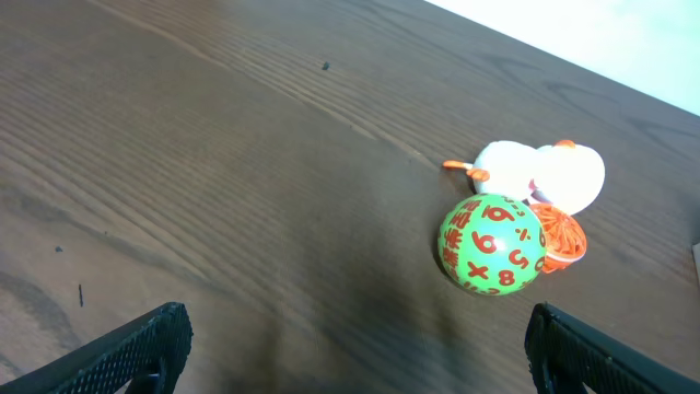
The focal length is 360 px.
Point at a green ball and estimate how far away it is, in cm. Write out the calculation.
Position in the image: (492, 251)
Opposite edges: (439, 244), (545, 244)
Apparent span = 545 - 439 = 106 px
Physical span ≈ 6.2 cm
Depth = focal length · physical span / apparent span = 360 · 6.2 / 106 = 21.1 cm
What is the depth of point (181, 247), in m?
0.224
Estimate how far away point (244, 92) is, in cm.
32.8
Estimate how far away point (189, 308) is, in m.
0.203
